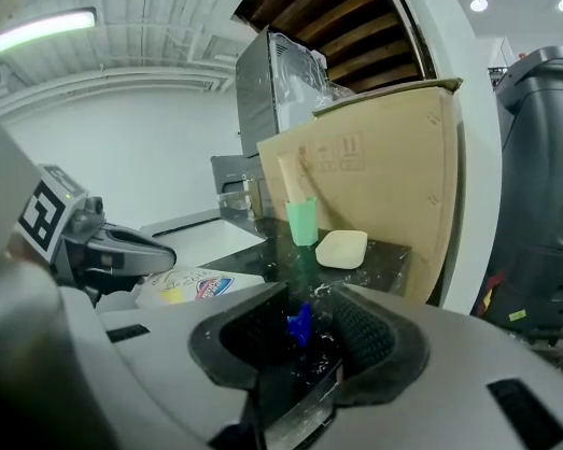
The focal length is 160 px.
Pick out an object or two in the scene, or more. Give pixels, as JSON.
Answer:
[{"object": "blue cap", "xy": [298, 324]}]

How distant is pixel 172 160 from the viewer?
2.051m

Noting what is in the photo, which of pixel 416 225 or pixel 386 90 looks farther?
pixel 416 225

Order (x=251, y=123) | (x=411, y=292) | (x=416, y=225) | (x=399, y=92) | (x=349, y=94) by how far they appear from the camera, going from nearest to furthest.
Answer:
(x=399, y=92)
(x=416, y=225)
(x=411, y=292)
(x=349, y=94)
(x=251, y=123)

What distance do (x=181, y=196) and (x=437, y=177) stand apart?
8.700 ft

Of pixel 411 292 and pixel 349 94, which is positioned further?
pixel 349 94

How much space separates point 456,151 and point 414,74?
1.799 m

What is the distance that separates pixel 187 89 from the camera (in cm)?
192.8

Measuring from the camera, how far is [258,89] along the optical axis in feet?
2.737

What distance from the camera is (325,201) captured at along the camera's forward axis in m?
0.359

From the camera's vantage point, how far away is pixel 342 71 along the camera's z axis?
1.244 metres

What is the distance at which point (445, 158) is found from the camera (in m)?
0.147

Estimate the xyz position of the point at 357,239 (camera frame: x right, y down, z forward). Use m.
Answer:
(0.132, 0.028, 0.265)

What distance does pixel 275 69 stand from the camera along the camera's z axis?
2.346ft

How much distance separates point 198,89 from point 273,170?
282.6 cm

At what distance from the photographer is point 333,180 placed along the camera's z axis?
315 millimetres

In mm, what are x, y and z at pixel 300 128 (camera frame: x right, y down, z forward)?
(38, -211, 318)

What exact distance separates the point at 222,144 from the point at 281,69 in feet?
6.449
